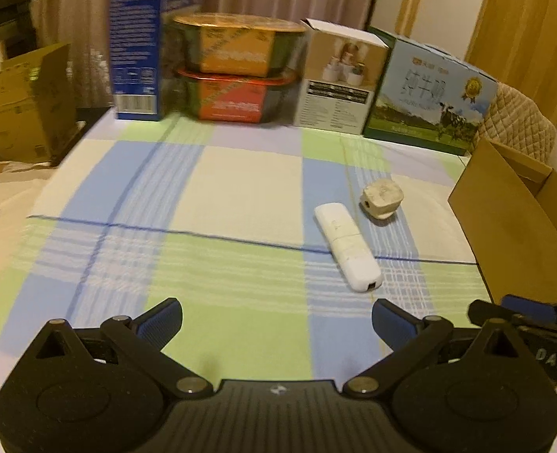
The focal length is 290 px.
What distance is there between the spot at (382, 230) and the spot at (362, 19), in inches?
That's roughly 49.2 in.

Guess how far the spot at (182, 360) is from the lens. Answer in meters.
0.206 m, roughly.

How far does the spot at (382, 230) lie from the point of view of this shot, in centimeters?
34.9 cm.

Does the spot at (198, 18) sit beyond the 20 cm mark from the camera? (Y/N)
Y.

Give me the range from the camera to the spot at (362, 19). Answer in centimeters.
The depth is 108.1 cm.

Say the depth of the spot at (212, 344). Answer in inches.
The spot at (212, 344) sits about 8.7 in away.

